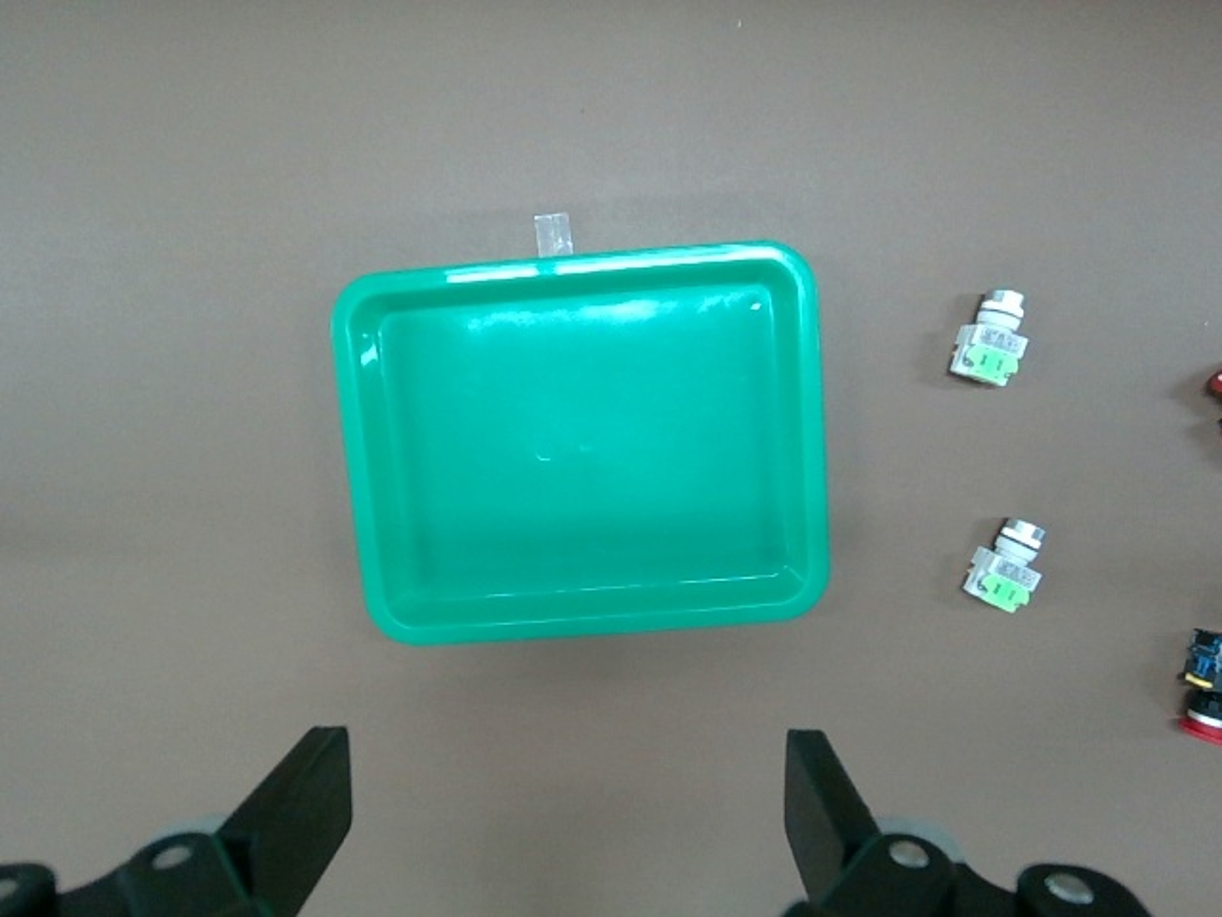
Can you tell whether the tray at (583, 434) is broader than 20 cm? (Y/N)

Y

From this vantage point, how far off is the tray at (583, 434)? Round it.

21 in

